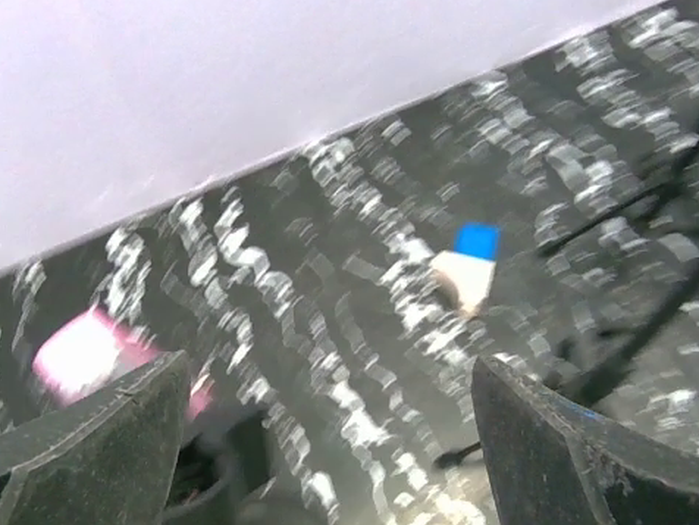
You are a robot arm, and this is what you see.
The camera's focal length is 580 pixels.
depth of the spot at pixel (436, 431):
469 mm
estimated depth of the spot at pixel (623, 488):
71 mm
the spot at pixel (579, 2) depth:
711 mm
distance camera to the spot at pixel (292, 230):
590 mm
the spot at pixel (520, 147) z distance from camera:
641 mm
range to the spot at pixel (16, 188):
521 mm
